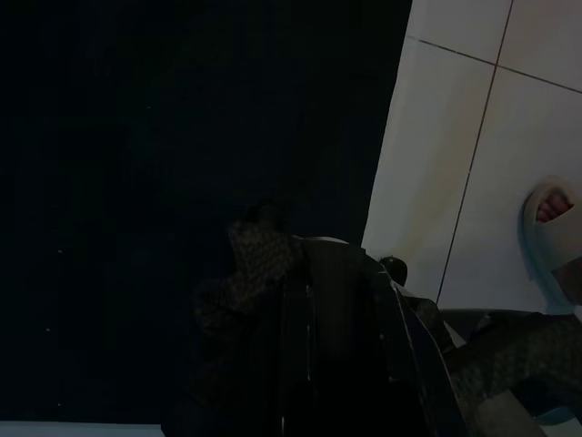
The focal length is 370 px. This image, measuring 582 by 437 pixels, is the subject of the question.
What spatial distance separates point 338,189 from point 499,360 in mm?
563

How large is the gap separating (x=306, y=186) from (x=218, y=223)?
6.43 inches

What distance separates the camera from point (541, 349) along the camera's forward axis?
108 millimetres

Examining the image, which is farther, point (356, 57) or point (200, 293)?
point (356, 57)

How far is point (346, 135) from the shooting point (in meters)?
0.64

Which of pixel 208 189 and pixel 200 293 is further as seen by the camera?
pixel 208 189

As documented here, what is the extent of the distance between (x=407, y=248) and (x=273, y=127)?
340mm

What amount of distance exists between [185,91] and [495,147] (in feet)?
1.88

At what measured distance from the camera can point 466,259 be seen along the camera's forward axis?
742mm

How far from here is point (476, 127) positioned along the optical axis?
694 mm

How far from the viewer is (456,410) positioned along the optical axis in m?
0.06

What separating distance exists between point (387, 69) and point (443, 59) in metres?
0.11

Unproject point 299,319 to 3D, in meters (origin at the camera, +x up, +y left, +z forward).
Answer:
(-0.022, -0.001, 0.079)

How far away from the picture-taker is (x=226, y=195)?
625 mm

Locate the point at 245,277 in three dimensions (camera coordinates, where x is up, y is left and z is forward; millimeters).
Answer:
(-18, 15, 111)

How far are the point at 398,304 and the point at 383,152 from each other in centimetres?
60.9

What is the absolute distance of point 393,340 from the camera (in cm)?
7.4

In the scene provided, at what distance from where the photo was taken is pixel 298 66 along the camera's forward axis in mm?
606

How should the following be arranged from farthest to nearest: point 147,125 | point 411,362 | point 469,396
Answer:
1. point 147,125
2. point 469,396
3. point 411,362

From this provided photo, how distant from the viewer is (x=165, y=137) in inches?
23.12

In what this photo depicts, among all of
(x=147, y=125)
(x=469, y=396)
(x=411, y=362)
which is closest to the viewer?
(x=411, y=362)

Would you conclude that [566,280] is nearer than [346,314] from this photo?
No

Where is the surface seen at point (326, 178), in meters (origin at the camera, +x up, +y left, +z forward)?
(0.064, -0.053, 0.652)
